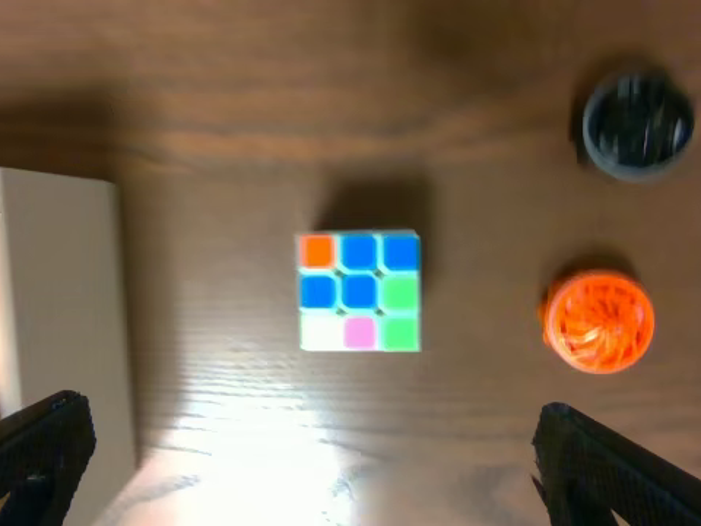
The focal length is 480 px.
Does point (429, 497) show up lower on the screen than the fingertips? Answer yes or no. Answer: Yes.
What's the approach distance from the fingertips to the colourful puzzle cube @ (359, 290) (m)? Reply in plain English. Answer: Along where the gripper points, the separation between its tips and the colourful puzzle cube @ (359, 290) is 0.125 m.
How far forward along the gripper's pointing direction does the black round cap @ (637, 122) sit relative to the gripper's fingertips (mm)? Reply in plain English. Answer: Ignoring sideways offset, the black round cap @ (637, 122) is ahead of the fingertips along the tool axis by 173 mm.
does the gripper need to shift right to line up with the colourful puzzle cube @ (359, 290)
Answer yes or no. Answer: yes
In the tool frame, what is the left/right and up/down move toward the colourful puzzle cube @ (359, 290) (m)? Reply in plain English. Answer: The sideways and vertical offset from the gripper's axis to the colourful puzzle cube @ (359, 290) is 0.023 m to the right and 0.033 m down.
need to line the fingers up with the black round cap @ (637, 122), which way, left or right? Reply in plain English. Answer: The lateral correction needed for the black round cap @ (637, 122) is to the right.
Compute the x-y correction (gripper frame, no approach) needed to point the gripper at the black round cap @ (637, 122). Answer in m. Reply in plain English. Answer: Aligning the claw with the black round cap @ (637, 122) in the gripper frame takes 0.164 m to the right and 0.037 m up.
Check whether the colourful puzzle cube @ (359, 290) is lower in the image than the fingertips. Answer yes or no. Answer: No.
